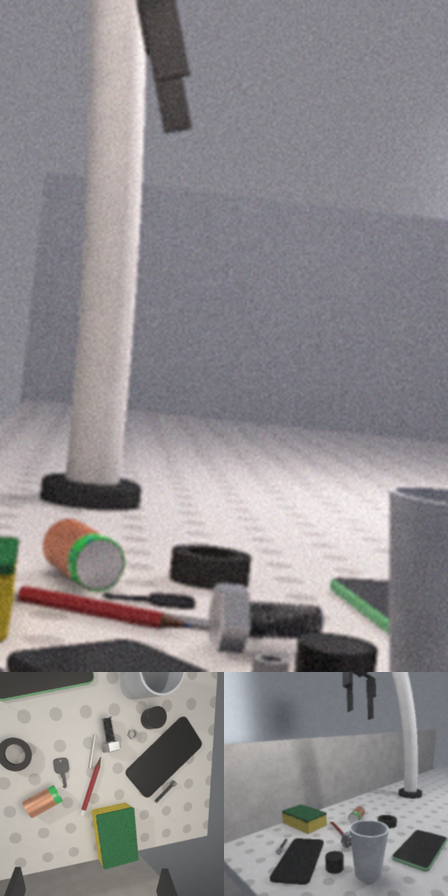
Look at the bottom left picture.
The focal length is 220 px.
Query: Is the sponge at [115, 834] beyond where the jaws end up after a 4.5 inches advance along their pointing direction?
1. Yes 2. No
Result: 1
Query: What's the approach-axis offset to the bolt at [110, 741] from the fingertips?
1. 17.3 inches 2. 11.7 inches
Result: 2
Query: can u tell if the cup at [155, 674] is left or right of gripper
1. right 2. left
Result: 1
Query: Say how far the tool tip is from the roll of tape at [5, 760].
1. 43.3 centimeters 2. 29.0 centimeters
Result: 2
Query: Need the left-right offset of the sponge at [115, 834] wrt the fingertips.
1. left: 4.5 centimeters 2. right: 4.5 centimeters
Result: 2
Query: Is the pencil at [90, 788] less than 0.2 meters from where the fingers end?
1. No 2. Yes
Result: 1
